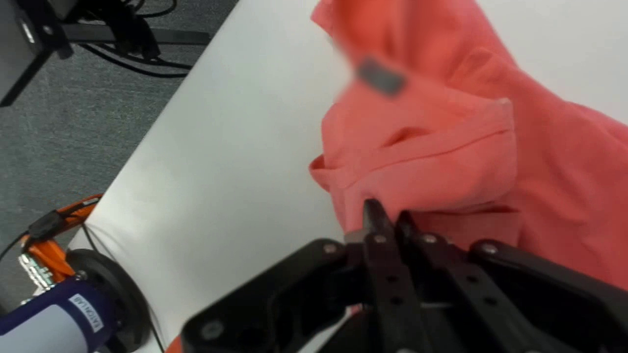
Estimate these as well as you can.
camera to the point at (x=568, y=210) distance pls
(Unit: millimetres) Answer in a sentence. It's roughly 216 mm from the lens.
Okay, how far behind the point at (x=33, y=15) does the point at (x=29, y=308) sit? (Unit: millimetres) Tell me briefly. 108 mm behind.
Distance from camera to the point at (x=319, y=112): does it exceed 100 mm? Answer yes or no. yes
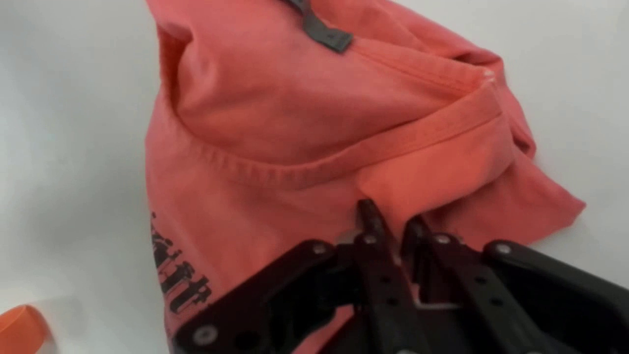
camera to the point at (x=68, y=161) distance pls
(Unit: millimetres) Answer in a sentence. It's roughly 289 mm from the lens.
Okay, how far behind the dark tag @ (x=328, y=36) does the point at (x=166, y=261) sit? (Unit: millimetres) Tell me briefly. 53 mm behind.
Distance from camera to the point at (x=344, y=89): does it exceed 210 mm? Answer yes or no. no
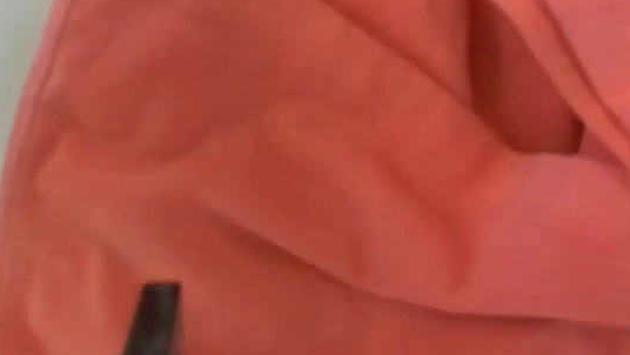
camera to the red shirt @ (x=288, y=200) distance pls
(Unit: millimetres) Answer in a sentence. It's roughly 237 mm from the lens.
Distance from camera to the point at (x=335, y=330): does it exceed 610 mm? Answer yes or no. no
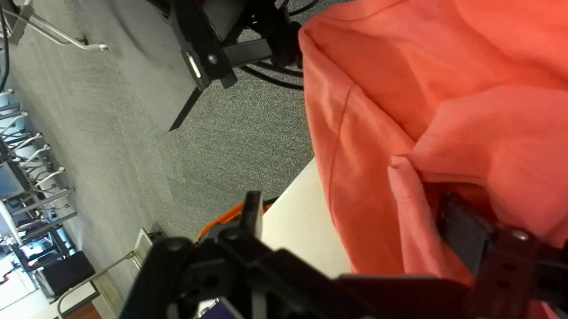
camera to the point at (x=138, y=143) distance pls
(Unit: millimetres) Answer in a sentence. It's roughly 2422 mm from the lens.
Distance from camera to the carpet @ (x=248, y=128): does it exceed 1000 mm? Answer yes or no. yes
